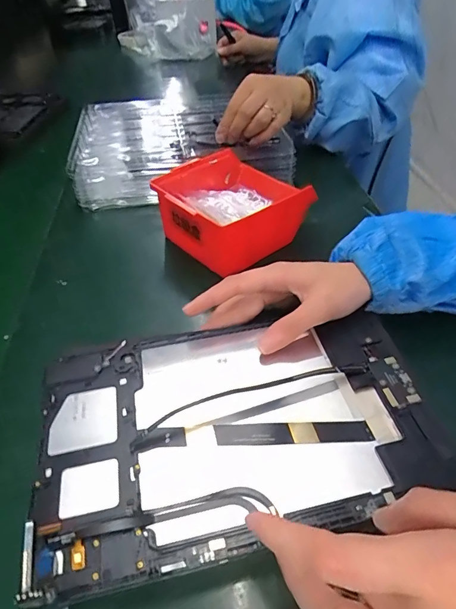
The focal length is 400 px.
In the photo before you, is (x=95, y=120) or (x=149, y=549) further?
(x=95, y=120)

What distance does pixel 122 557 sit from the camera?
0.203m

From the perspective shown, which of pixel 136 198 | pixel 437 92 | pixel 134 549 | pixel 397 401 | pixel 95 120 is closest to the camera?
pixel 134 549

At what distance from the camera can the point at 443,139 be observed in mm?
816

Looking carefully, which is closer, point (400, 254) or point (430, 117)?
point (400, 254)

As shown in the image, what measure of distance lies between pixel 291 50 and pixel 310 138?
0.799 feet

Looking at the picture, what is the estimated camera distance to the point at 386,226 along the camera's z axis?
324 mm

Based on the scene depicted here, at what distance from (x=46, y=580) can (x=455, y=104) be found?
37.33 inches

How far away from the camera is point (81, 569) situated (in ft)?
0.653

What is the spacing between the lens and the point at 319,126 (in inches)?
21.24

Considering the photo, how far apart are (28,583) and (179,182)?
364 mm

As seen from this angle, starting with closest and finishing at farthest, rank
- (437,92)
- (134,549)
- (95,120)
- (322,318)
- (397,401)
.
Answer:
(134,549) < (397,401) < (322,318) < (95,120) < (437,92)

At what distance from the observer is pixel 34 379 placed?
0.964ft

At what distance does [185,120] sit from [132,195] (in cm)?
16.3

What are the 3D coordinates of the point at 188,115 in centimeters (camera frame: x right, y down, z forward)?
(-5.9, -27.9, 59.1)

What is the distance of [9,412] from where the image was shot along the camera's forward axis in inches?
11.53

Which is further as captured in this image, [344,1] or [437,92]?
[437,92]

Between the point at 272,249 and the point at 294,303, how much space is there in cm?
10.2

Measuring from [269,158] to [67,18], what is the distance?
106.1cm

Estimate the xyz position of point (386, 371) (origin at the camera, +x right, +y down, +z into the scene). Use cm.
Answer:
(11.0, 4.7, 27.7)

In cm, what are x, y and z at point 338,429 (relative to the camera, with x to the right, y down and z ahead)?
(7.0, 7.9, 25.2)

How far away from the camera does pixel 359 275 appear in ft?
1.016

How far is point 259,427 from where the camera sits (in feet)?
0.832
